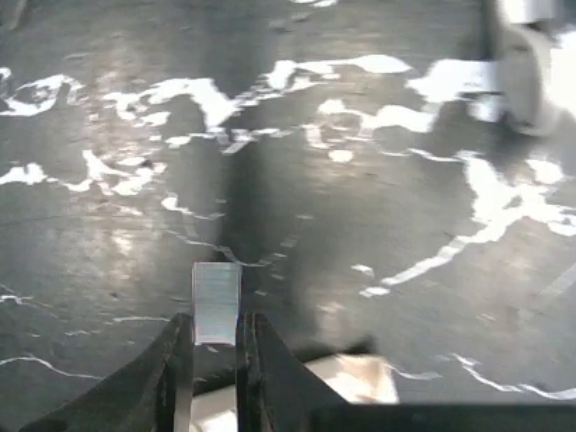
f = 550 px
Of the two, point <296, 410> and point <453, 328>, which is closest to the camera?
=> Point <296, 410>
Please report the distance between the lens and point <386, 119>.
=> About 0.162 m
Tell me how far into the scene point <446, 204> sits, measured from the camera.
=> About 0.168 m
